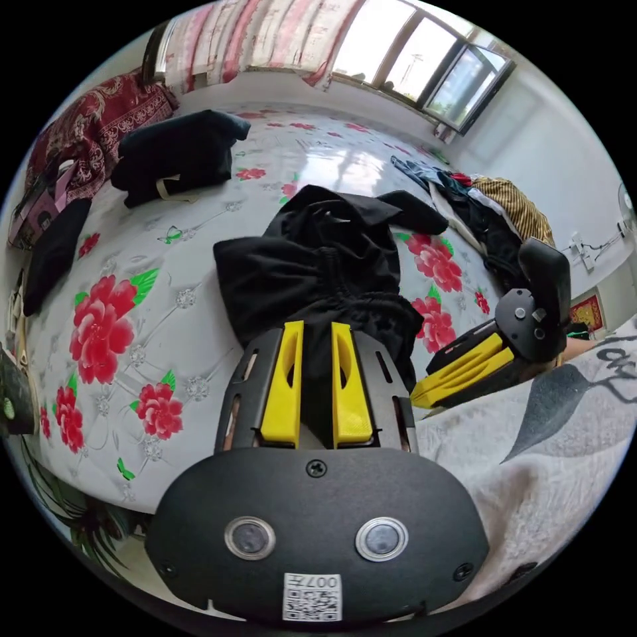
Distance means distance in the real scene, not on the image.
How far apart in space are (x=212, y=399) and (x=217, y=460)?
0.20m

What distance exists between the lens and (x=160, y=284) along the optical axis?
8.99 inches

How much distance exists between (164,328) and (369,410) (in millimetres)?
283

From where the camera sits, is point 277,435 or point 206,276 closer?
point 277,435

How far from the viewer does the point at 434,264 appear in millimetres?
408

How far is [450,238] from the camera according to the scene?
49.6cm

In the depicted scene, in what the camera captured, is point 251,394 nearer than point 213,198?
Yes

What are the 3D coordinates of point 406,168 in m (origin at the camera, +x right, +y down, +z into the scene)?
(0.390, -0.705, 0.618)

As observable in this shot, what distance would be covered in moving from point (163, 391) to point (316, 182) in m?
0.56

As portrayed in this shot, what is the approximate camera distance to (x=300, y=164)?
1.459 feet

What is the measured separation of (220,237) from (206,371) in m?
0.23

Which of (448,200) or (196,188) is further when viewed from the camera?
(448,200)

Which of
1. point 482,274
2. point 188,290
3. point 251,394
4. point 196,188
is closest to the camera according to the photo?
point 251,394

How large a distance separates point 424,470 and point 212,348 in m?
0.25

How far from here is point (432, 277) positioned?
15.17 inches

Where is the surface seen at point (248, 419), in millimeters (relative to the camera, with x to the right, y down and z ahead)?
(-28, 37, 64)

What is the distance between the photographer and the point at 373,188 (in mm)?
482

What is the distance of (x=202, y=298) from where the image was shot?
0.24 metres

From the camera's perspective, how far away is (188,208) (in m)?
0.29

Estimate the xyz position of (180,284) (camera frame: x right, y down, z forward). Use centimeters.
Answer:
(-21.7, -6.1, 23.8)

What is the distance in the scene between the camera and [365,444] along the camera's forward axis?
60mm

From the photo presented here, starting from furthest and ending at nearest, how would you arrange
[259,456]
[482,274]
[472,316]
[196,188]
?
[482,274] > [472,316] > [196,188] > [259,456]

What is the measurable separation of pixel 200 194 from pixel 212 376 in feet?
1.33
